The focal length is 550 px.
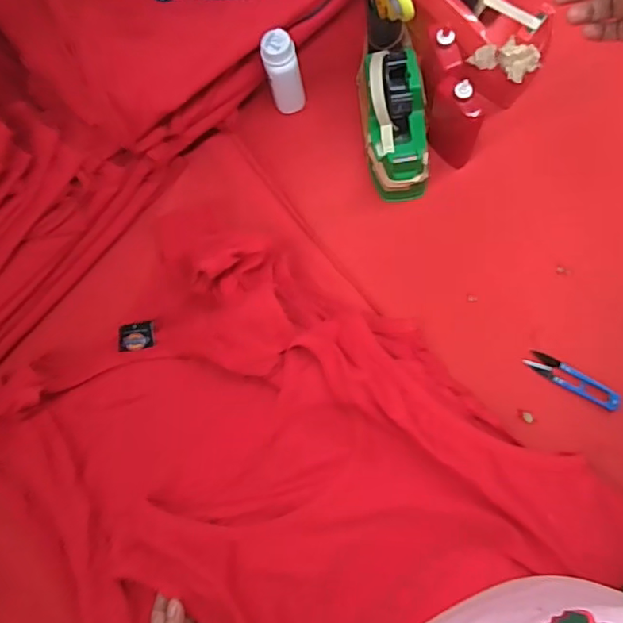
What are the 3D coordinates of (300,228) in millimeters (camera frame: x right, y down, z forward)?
(-12, -95, 648)

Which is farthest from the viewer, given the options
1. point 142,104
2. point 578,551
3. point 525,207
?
point 525,207

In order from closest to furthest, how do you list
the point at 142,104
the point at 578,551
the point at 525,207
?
1. the point at 578,551
2. the point at 142,104
3. the point at 525,207

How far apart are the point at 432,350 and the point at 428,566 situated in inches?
8.88

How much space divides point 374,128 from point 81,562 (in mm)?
560

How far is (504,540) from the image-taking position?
52.9cm

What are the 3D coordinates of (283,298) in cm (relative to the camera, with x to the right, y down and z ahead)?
(-2.9, -1.2, 59.6)

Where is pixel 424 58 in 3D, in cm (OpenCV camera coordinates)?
(13.2, -29.1, 64.9)

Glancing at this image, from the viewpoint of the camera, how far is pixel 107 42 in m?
0.573

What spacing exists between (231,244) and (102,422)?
0.237 metres

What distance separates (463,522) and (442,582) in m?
0.064

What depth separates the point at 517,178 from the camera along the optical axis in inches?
25.53

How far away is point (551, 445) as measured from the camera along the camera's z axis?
1.894 ft

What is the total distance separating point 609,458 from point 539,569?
0.478 ft

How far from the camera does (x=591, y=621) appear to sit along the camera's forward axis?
27.5 cm

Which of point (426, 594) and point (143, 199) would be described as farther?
point (143, 199)

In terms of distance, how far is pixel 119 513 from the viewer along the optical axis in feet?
1.852

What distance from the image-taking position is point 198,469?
1.889 feet

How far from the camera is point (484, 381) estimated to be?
59.2 cm

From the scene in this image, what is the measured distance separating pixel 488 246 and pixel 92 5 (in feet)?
1.600

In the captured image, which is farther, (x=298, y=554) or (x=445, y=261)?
(x=445, y=261)

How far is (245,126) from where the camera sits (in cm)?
69.9

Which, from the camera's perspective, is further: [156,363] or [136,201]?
[136,201]
